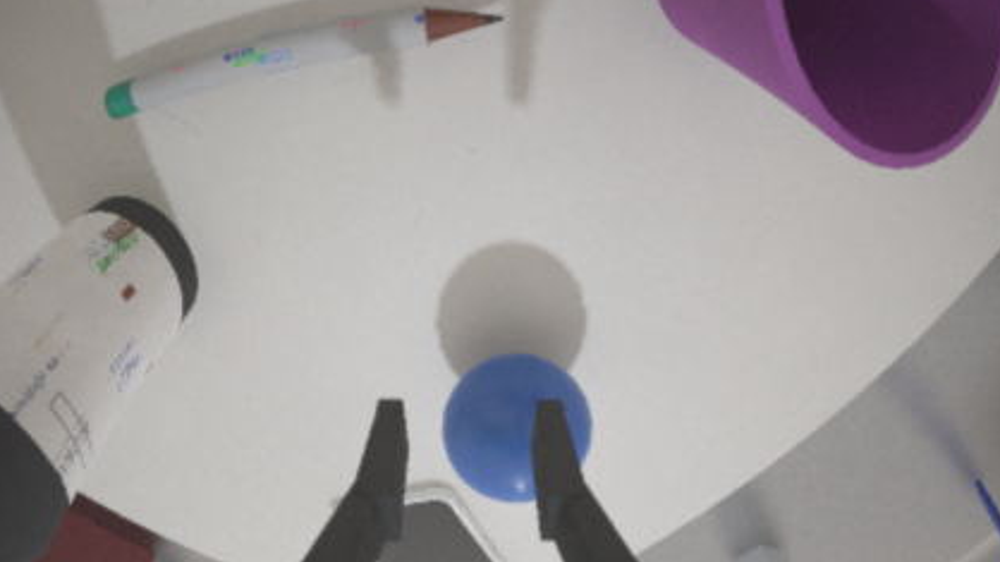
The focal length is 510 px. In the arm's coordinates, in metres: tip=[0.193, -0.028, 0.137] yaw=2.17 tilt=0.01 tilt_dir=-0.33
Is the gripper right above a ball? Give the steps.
Ball: at (505, 422)
Going straight down, the gripper lands at: (473, 271)
Gap right in the image ≈ 0.011 m
Gap up in the image ≈ -0.030 m
Image right, in the arm's axes = (cos(yaw), sin(yaw)) = (cos(2.17), sin(2.17)) = (-0.564, 0.826)
Image up, in the arm's axes = (-sin(yaw), cos(yaw)) = (-0.826, -0.564)
Move = gap right × image right + gap up × image up = 0.011 × (-0.564, 0.826) + (-0.030) × (-0.826, -0.564) = (0.019, 0.026) m
Target = tip + move = (0.193, -0.028) + (0.019, 0.026) = (0.212, -0.002) m
Length of the move = √(0.019² + 0.026²) = 0.032 m
Lined up (within 0.02 m)? 0.032 ≥ 0.02, so no
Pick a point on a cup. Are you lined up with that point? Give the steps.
Cup: at (850, 3)
Going straight down, the gripper lands at: (473, 271)
Gap right in the image ≈ 0.098 m
Gap up in the image ≈ 0.108 m
Image right, in the arm's axes = (cos(yaw), sin(yaw)) = (cos(2.17), sin(2.17)) = (-0.564, 0.826)
Image up, in the arm's axes = (-sin(yaw), cos(yaw)) = (-0.826, -0.564)
Move = gap right × image right + gap up × image up = 0.098 × (-0.564, 0.826) + 0.108 × (-0.826, -0.564) = (-0.144, 0.020) m
Target = tip + move = (0.193, -0.028) + (-0.144, 0.020) = (0.049, -0.008) m
Length of the move = √((-0.144)² + 0.020²) = 0.145 m
Lined up (within 0.02 m)? 0.145 ≥ 0.02, so no
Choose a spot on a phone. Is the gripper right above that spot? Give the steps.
Phone: at (448, 558)
Going straight down, the gripper lands at: (473, 271)
Gap right in the image ≈ -0.014 m
Gap up in the image ≈ -0.195 m
Image right, in the arm's axes = (cos(yaw), sin(yaw)) = (cos(2.17), sin(2.17)) = (-0.564, 0.826)
Image up, in the arm's axes = (-sin(yaw), cos(yaw)) = (-0.826, -0.564)
Move = gap right × image right + gap up × image up = -0.014 × (-0.564, 0.826) + (-0.195) × (-0.826, -0.564) = (0.169, 0.098) m
Target = tip + move = (0.193, -0.028) + (0.169, 0.098) = (0.362, 0.070) m
Length of the move = √(0.169² + 0.098²) = 0.195 m
Lined up (within 0.02 m)? 0.195 ≥ 0.02, so no
